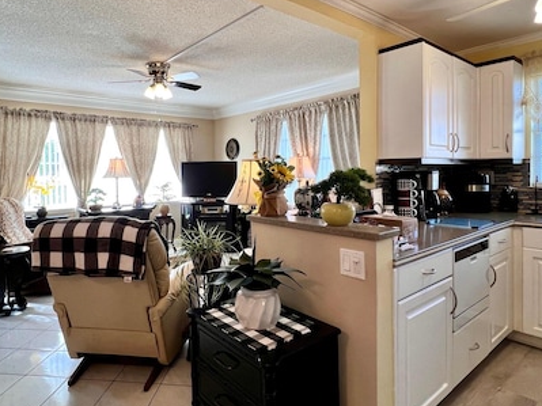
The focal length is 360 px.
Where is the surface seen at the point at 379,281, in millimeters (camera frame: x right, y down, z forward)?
(426, 309, 1538)

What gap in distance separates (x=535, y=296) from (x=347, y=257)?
194 centimetres

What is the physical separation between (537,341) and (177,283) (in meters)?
2.59

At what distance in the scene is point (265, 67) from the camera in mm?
3879

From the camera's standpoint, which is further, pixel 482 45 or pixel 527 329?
pixel 482 45

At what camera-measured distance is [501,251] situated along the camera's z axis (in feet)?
8.76

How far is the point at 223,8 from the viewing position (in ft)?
7.84

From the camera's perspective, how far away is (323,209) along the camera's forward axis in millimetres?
1698

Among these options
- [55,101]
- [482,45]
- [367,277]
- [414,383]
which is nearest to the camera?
[367,277]

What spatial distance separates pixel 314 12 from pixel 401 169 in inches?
58.1

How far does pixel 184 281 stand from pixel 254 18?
2000 millimetres

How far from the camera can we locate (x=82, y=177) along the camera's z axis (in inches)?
195

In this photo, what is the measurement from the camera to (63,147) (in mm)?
4722

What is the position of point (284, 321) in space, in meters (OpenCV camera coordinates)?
(0.05, 0.52, 1.67)

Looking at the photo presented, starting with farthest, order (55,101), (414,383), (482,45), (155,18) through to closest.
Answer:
(55,101)
(482,45)
(155,18)
(414,383)

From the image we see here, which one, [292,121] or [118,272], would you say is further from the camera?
[292,121]

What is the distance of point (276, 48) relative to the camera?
3.29 meters

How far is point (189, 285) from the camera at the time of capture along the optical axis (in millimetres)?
2342

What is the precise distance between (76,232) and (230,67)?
2.62 meters

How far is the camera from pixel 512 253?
111 inches

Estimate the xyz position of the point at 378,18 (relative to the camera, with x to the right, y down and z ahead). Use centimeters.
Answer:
(76, -135, 257)

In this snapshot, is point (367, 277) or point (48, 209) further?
point (48, 209)

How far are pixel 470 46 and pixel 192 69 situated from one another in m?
2.75
